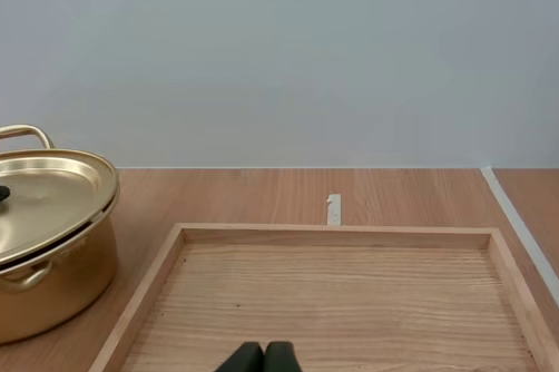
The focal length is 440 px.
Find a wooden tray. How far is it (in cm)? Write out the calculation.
Position in the image: (417, 329)
Endpoints: (122, 317), (550, 333)
Size in the image = √((550 - 122)² + (333 - 317)²) = 428 px
Real size ≈ 25.9 cm
Distance = focal length · real size / size in the image = 440 · 25.9 / 428 = 26.6 cm
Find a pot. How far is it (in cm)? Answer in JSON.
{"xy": [36, 244], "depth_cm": 24.8}
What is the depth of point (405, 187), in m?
0.440
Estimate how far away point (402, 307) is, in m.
0.292
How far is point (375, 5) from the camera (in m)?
0.381
